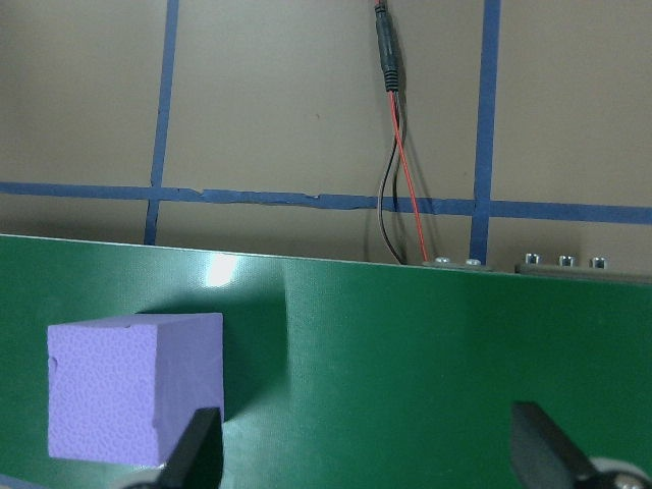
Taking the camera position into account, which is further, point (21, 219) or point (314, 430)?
point (21, 219)

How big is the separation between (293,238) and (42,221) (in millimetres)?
221

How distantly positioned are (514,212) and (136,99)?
0.292 metres

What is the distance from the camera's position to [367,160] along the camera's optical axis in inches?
12.30

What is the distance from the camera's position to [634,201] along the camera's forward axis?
0.268 metres

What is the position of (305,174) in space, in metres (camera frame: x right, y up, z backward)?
(-0.017, 0.048, -0.324)

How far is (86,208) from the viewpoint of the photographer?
0.374 m

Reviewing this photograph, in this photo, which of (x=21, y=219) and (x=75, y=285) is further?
(x=21, y=219)

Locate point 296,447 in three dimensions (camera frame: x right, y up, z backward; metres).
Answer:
(-0.017, -0.103, -0.238)

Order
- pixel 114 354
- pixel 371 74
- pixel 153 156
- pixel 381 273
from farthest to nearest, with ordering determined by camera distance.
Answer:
pixel 153 156 > pixel 371 74 > pixel 381 273 > pixel 114 354

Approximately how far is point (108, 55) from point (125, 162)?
0.091 metres

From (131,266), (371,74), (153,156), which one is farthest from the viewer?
(153,156)

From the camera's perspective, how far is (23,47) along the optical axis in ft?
1.326

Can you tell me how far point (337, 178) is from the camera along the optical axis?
0.317m

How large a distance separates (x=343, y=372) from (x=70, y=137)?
0.304m

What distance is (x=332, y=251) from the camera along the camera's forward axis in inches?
12.41

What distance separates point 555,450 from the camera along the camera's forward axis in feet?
0.382

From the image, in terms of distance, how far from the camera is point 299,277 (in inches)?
9.59

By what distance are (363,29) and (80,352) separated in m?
0.260

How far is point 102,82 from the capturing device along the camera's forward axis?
378 millimetres

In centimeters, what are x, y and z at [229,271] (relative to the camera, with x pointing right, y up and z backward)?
(-5.4, -1.5, -25.5)

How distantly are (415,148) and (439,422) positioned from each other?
16.8 cm

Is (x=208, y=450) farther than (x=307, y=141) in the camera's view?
No
